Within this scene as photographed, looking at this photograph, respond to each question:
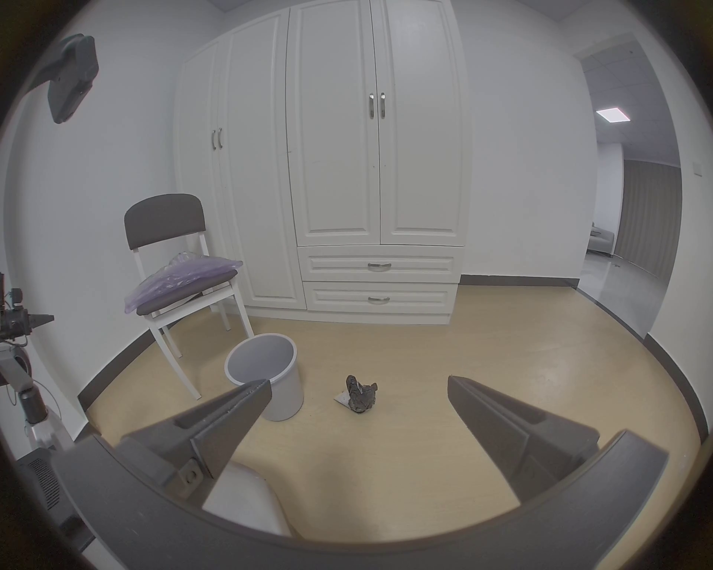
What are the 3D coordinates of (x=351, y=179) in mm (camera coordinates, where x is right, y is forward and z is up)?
(-20, 752, 451)

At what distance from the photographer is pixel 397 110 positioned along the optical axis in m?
0.603

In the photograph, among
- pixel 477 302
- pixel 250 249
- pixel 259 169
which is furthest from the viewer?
pixel 477 302

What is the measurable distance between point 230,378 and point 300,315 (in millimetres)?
661

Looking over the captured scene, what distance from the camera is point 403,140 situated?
0.657 m

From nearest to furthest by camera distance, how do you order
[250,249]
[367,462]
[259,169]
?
1. [367,462]
2. [259,169]
3. [250,249]

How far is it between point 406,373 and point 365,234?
62.1 centimetres

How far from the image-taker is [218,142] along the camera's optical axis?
0.697 metres

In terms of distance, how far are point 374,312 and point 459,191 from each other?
0.710 metres

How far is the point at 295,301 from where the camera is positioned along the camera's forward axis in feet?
3.440

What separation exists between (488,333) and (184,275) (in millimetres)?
1382

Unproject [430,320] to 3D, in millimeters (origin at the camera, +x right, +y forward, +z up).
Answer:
(406, 1006, -189)

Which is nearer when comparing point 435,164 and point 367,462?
point 367,462

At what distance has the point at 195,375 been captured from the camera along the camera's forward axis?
68.2 cm

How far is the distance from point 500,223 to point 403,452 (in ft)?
5.146

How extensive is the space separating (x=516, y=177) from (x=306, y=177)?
1.474 m

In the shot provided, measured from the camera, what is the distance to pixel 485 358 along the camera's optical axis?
754 millimetres

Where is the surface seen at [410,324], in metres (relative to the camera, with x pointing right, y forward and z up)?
(0.300, 1.033, -0.212)

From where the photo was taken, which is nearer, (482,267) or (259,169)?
(259,169)

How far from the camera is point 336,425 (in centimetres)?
54.1

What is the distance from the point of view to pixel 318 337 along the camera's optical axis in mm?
972

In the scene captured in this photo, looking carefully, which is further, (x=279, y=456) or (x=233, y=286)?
(x=233, y=286)

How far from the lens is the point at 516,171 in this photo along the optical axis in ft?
3.403
